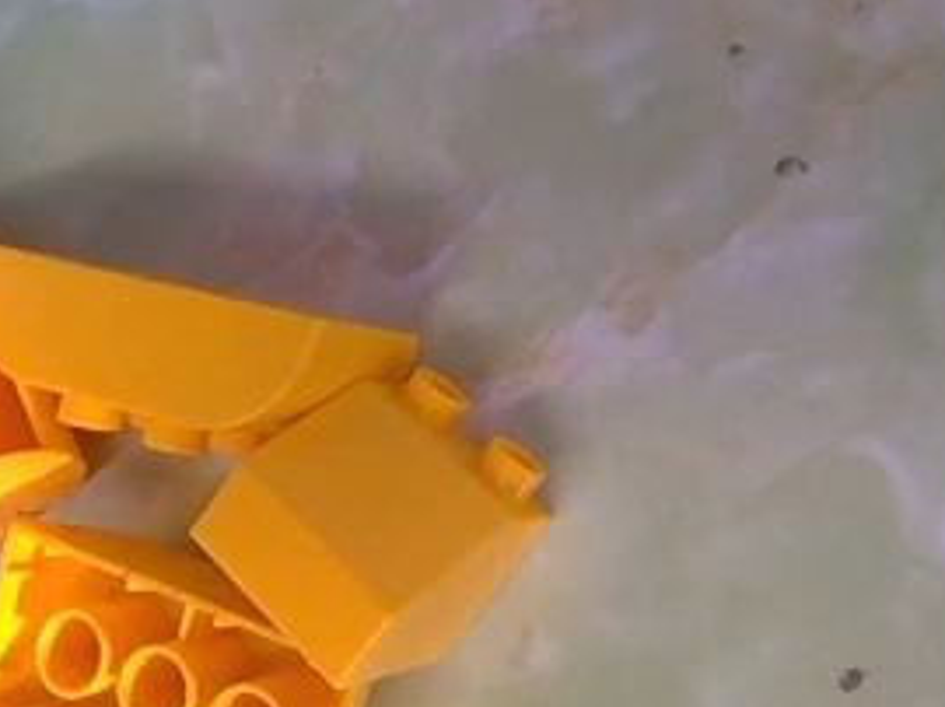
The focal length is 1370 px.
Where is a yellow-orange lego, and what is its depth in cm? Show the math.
Location: (365, 526)
Opposite edges: (288, 430), (473, 615)
Size in pixels = sqrt((473 - 288)**2 + (615 - 430)**2) = 262 px
True size ~ 3.8 cm
Distance from the camera = focal length * true size / size in pixels = 1370 * 3.8 / 262 = 19.9 cm
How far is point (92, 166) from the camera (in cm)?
23.9
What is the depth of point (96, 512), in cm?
23.1
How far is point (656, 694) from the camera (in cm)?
19.4
